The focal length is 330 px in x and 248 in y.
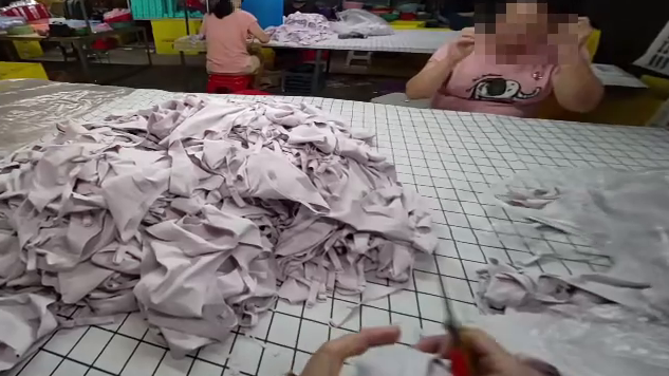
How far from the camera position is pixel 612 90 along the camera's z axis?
6.553ft

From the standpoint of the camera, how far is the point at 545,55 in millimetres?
1129

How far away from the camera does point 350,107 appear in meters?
1.25

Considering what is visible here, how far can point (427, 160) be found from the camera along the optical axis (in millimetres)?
985

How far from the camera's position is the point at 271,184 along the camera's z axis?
1.754 ft

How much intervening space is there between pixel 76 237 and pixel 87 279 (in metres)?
0.08

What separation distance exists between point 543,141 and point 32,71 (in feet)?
8.18

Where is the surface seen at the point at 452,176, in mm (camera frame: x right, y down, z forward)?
(270, -45, 925)

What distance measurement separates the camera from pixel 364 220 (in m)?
0.59

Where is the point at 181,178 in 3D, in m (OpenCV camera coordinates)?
(-0.239, -0.014, 0.498)

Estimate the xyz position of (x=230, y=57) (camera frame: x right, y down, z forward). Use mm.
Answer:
(-663, -1148, 1980)

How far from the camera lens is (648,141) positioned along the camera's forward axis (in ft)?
4.03

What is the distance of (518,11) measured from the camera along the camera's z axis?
1108mm

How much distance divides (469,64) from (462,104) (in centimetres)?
19.4

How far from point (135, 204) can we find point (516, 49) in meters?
1.27

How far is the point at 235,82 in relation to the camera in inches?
84.76
